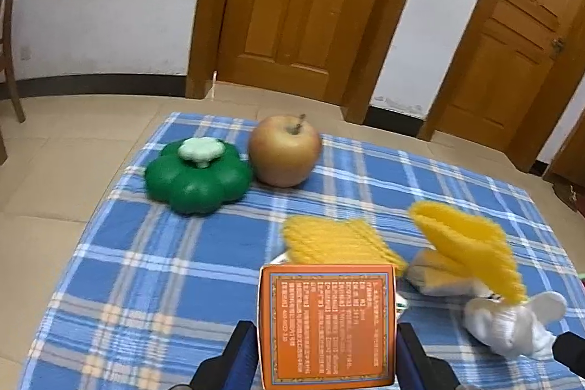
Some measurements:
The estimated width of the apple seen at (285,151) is 0.065 m.
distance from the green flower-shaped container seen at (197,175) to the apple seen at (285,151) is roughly 0.077 m
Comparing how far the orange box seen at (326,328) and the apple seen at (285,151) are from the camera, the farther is the apple.
